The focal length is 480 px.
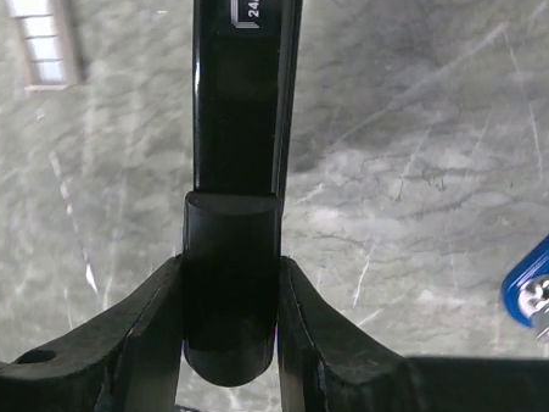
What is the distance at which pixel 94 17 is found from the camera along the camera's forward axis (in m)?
0.249

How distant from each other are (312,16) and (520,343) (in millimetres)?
195

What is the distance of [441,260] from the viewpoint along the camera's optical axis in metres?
0.248

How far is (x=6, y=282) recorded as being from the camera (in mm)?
379

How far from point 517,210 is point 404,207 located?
50 mm

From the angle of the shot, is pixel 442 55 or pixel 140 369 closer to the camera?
pixel 140 369

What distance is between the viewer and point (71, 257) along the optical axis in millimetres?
340

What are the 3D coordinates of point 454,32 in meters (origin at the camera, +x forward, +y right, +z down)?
(0.201, 0.074, -0.072)

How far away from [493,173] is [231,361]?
5.92 inches

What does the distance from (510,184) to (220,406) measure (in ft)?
0.842

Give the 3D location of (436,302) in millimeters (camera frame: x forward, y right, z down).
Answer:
(259, 86, 52)

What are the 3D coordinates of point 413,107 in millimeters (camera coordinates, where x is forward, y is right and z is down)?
(219, 62, -44)

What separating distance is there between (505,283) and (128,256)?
0.227m

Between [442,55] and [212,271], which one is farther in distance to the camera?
[442,55]

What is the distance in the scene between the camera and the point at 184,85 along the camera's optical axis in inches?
9.86

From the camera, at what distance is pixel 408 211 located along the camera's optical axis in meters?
0.242

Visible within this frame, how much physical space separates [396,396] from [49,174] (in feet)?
1.050

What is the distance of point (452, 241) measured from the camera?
0.792 ft

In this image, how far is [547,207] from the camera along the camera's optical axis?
220mm

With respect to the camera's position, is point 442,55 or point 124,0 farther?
point 124,0

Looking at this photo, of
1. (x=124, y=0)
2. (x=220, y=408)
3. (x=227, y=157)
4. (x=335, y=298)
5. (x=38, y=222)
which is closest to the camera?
(x=227, y=157)

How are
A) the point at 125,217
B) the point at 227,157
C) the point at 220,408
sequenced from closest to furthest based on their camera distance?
the point at 227,157 → the point at 125,217 → the point at 220,408

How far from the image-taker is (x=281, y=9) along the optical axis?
4.46 inches
